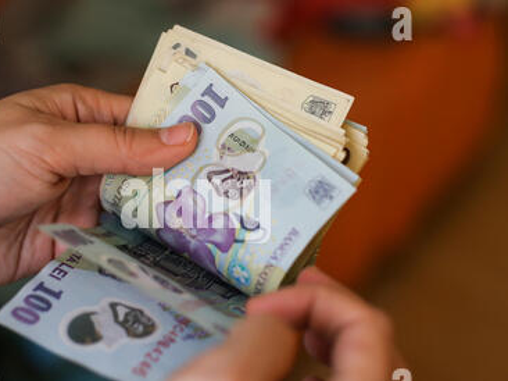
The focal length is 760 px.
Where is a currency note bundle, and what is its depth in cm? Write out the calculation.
Position in the image: (197, 216)
Opposite edges: (72, 360), (311, 82)
Apparent size = sqrt((311 - 72)^2 + (360 - 82)^2) = 367 px
Actual size: about 15.0 cm
Depth = focal length * actual size / apparent size = 760 * 15.0 / 367 = 31.1 cm
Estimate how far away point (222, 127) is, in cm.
31.6
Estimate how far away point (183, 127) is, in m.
0.313
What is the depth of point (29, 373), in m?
0.442
